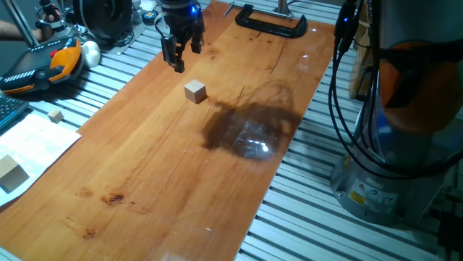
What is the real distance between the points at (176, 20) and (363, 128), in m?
0.462
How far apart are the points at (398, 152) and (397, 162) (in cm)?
2.0
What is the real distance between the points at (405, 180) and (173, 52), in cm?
56.0
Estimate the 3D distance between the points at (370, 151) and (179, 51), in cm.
47.3
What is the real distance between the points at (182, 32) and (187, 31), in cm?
1.8
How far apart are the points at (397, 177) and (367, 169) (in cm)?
5.8
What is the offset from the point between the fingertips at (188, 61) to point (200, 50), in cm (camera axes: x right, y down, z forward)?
3.0, -3.1, 1.6
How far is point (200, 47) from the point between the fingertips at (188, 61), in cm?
4.8
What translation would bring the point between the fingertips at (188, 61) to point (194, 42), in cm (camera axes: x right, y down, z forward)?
1.4, -4.9, 0.5
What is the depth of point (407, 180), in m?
0.665
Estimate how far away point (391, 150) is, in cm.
65.8
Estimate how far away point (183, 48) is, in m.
0.778
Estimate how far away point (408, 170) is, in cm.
65.2
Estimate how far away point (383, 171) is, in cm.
66.5
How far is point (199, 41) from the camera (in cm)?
84.4
